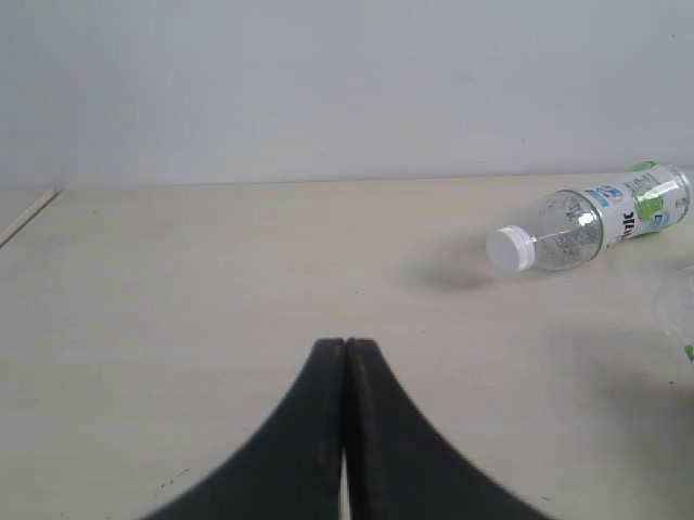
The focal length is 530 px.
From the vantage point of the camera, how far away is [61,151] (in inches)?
26.39

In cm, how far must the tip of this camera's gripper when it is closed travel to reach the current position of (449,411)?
26.0

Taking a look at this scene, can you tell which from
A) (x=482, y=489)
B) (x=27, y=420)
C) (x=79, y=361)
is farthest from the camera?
(x=79, y=361)

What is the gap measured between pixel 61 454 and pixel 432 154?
0.507 metres

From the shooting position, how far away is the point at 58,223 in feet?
2.010

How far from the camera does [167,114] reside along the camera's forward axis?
2.117ft

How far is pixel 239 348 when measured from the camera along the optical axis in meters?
0.416

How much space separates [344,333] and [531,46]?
40.6 centimetres

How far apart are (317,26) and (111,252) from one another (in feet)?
1.078

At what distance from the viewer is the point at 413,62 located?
2.029ft

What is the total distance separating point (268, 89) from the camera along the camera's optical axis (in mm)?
630

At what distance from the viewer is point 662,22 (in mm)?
599

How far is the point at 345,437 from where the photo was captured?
10.1 centimetres

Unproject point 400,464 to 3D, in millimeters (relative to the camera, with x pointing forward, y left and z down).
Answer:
(71, -7, 30)

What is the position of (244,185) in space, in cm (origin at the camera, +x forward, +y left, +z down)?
(68.8, 13.0, -6.5)

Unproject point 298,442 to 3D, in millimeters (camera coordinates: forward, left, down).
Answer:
(76, 7, 29)

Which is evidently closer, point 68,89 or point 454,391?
point 454,391

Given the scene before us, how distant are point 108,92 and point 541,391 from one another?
56.0 cm

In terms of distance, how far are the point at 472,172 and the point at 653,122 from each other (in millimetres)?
223

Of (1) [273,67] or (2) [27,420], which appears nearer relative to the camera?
(2) [27,420]

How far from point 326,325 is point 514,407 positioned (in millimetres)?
156

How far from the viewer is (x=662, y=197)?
0.503 meters

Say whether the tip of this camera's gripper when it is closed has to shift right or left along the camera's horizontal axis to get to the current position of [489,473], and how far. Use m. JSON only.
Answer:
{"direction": "right", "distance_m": 0.083}

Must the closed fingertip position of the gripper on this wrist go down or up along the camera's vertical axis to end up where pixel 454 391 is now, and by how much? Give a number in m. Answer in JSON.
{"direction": "down", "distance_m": 0.076}

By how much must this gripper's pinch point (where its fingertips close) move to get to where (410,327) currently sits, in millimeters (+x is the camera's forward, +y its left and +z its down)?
(312, -51, 42)

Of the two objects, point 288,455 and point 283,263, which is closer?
point 288,455

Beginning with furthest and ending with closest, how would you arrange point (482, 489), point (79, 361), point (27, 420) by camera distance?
point (79, 361) > point (27, 420) > point (482, 489)
